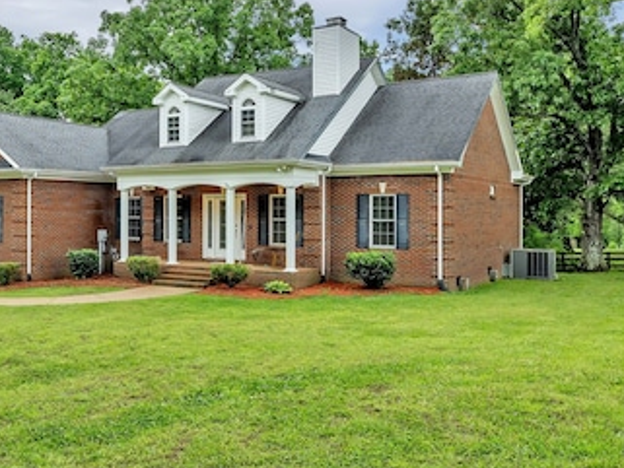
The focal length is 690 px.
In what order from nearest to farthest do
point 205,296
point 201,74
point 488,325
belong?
point 488,325, point 205,296, point 201,74

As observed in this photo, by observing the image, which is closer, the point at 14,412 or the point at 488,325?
the point at 14,412

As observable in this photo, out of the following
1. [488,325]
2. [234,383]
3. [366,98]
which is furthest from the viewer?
[366,98]

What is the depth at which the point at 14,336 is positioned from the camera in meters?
10.8

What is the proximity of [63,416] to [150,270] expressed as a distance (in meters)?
13.1

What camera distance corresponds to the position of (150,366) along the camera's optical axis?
344 inches

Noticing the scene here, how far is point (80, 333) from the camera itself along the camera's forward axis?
11.1 m

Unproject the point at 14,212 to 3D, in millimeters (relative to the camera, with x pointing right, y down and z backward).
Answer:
(-9000, -616, -19817)

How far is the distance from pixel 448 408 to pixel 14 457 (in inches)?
158

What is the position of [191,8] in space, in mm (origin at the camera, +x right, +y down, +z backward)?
(-5837, -10969, -32321)

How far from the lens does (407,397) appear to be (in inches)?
292

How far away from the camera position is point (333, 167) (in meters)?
19.2

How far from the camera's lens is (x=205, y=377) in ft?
26.8

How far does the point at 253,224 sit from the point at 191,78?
14.6 meters

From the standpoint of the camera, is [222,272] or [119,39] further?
[119,39]

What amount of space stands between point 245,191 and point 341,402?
13.7 metres

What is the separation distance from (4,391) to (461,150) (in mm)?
13771

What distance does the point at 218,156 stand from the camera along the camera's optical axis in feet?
64.9

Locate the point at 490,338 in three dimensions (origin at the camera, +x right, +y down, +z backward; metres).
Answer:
(2.58, 1.53, -10.97)

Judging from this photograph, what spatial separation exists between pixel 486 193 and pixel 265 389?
14.9 m

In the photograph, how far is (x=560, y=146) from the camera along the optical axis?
27.2 m

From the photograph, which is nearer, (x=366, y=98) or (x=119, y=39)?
(x=366, y=98)

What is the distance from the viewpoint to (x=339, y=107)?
20.0 meters
